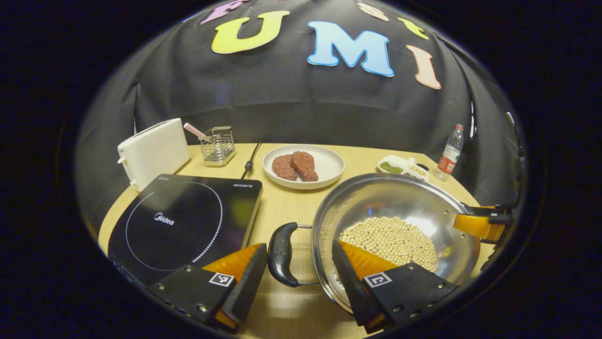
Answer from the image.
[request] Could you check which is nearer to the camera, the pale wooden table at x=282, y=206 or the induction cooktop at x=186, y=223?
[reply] The induction cooktop.
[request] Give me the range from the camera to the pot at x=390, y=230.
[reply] 0.216 m.
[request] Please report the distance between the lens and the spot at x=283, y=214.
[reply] 0.263 m.
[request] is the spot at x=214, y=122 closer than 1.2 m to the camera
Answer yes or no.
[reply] Yes.
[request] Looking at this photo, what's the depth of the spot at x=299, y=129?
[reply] 0.555 m.
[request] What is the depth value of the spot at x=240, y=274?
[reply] 0.078 m.
